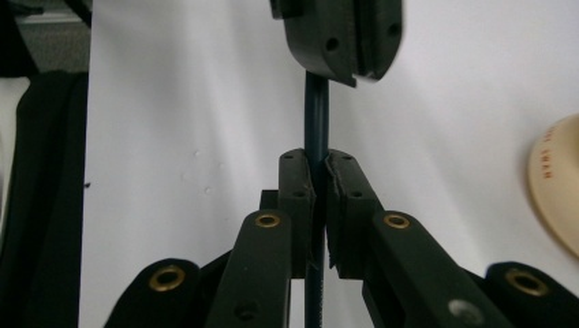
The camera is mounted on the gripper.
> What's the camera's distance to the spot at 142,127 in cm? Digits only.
16.1
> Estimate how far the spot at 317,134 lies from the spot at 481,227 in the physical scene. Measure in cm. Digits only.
11.9
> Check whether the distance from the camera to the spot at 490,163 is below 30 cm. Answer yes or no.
Yes
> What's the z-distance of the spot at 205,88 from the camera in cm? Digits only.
17.9
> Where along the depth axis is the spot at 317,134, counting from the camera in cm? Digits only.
9.7
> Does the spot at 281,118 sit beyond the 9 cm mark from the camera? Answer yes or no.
Yes
